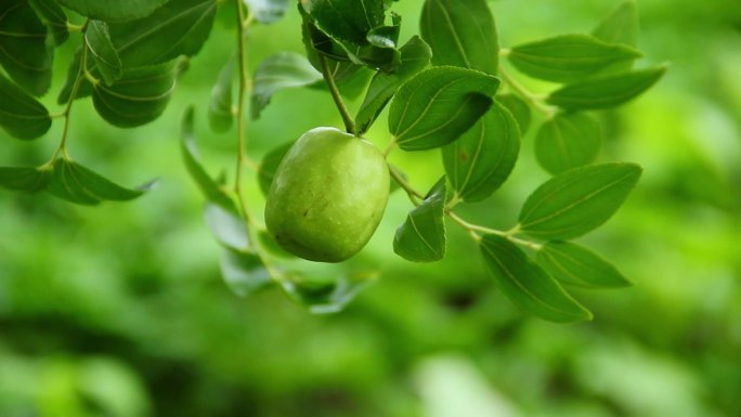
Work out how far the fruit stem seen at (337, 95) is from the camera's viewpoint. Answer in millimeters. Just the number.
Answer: 349
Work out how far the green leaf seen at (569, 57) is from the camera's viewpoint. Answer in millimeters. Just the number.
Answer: 448
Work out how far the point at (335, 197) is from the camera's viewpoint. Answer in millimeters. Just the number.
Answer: 352
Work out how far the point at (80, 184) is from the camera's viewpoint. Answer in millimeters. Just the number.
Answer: 421
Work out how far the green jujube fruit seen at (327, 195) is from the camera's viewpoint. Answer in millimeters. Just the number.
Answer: 352
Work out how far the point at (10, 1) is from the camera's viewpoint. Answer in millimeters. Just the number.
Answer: 389
